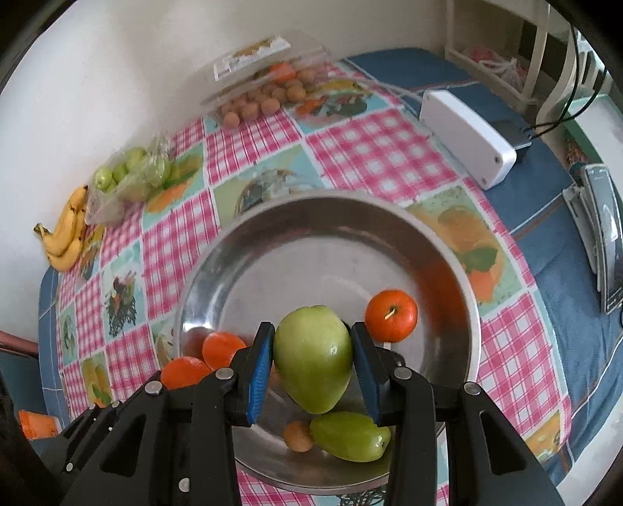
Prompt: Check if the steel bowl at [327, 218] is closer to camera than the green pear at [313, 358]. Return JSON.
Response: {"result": false}

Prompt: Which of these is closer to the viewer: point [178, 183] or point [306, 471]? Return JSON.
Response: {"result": "point [306, 471]"}

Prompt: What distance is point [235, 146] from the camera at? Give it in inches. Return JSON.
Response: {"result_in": 10.3}

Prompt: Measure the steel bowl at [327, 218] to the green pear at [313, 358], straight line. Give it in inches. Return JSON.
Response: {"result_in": 4.8}

